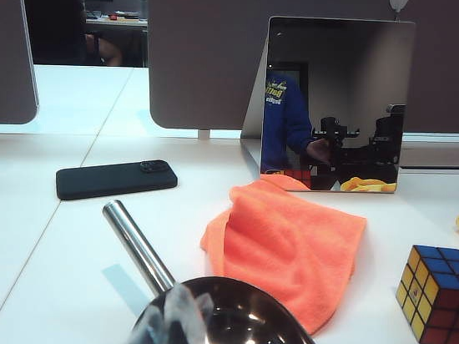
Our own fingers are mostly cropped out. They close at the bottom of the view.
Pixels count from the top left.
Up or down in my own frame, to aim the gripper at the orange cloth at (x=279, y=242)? down
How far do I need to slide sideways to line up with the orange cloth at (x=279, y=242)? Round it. right 9 centimeters
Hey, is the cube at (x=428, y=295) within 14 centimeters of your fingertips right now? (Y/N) N
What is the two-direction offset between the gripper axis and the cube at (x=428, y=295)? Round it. right 18 centimeters, down 14 centimeters
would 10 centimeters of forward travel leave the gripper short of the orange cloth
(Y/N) Y
